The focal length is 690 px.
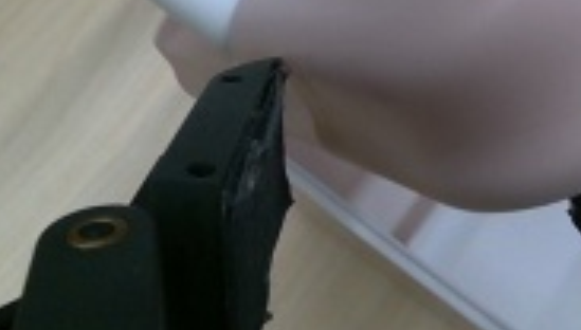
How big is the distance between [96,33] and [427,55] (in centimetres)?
29.1

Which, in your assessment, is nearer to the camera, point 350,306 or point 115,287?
point 115,287

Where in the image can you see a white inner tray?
(465, 287)

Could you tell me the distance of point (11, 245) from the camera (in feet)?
1.13

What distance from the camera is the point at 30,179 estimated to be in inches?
13.78

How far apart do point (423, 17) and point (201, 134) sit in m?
0.04

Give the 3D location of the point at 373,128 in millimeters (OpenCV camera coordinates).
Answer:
(13, -6, 104)

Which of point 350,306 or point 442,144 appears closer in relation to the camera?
point 442,144

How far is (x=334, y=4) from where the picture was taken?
0.10 metres

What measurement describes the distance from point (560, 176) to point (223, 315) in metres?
0.04

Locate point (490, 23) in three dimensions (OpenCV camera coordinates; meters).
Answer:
(0.030, -0.021, 0.098)

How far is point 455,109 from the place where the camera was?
4.12 inches

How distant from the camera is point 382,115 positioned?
9.7 centimetres

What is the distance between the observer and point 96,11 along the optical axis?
1.207 ft

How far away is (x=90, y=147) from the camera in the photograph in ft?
1.15

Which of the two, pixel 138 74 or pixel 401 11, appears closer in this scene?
pixel 401 11

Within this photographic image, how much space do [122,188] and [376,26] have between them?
0.27 meters

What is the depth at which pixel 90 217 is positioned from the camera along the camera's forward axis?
0.08 m
